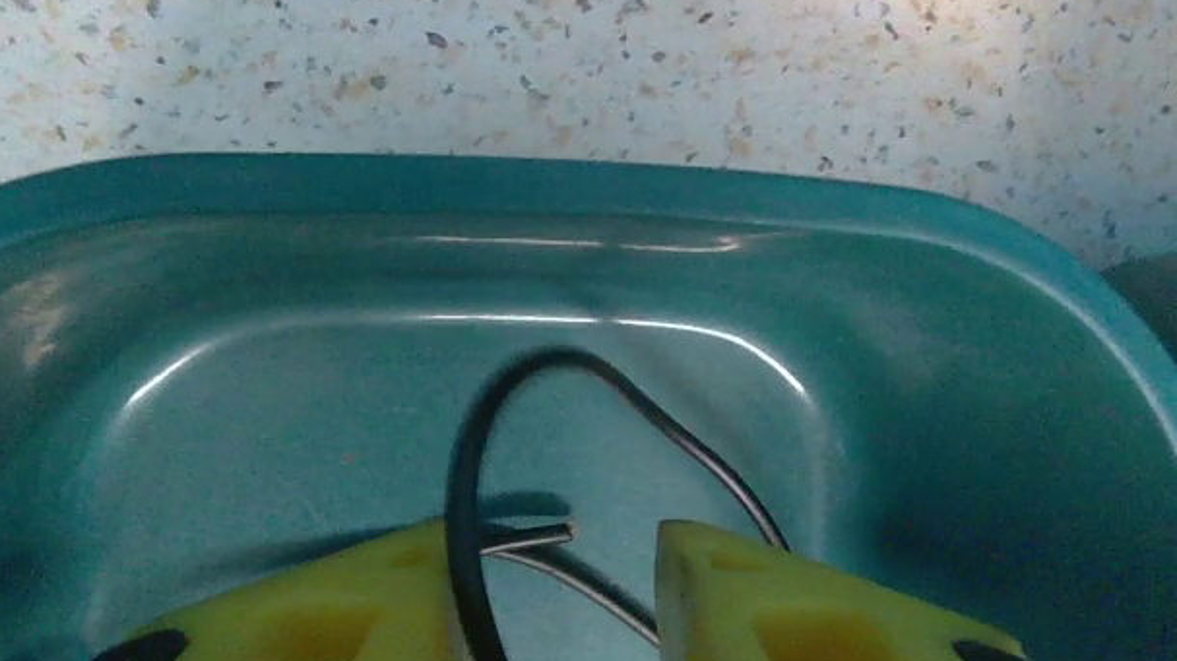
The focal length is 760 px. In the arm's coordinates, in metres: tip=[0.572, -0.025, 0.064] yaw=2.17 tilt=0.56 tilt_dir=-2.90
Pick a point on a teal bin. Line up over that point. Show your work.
Teal bin: at (214, 365)
Going straight down, the gripper lands at: (517, 485)
Gap right in the image ≈ -0.049 m
Gap up in the image ≈ 0.022 m
Image right, in the arm's axes = (cos(yaw), sin(yaw)) = (cos(2.17), sin(2.17)) = (-0.564, 0.826)
Image up, in the arm's axes = (-sin(yaw), cos(yaw)) = (-0.826, -0.564)
Move = gap right × image right + gap up × image up = -0.049 × (-0.564, 0.826) + 0.022 × (-0.826, -0.564) = (0.009, -0.053) m
Goal = tip + move = (0.572, -0.025) + (0.009, -0.053) = (0.581, -0.078) m
Length of the move = √(0.009² + (-0.053)²) = 0.054 m
Lined up already (within 0.02 m)? 0.054 ≥ 0.02, so no
